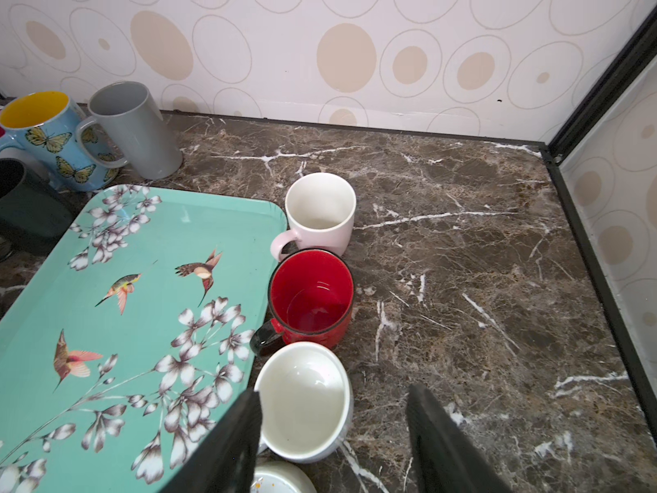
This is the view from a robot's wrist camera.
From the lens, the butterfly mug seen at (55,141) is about thirty-eight centimetres away.
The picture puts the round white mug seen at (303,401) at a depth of twenty-four centimetres.
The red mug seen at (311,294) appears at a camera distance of thirty-four centimetres.
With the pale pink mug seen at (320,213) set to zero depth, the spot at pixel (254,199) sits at seven centimetres.
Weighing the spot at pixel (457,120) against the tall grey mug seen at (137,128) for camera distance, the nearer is the tall grey mug seen at (137,128).
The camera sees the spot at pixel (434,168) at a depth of forty-eight centimetres.
